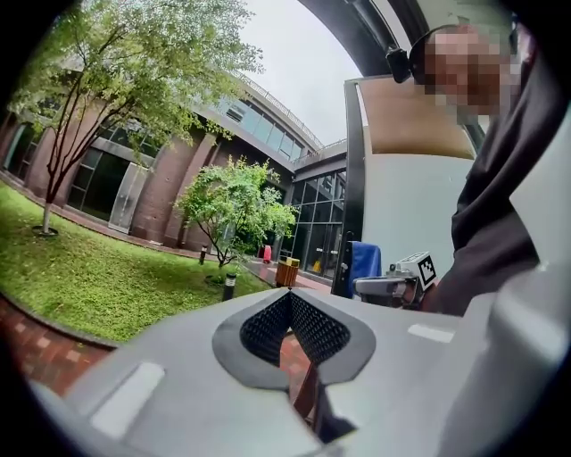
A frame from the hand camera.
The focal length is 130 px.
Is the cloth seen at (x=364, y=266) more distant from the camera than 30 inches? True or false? False
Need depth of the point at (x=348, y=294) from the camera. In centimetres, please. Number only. 43.3
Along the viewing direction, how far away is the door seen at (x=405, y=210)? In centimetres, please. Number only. 44.6
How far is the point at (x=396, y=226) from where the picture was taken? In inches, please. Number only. 17.9
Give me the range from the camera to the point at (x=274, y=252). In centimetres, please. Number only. 767.3
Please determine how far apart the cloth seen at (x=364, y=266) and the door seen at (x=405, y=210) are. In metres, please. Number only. 0.301
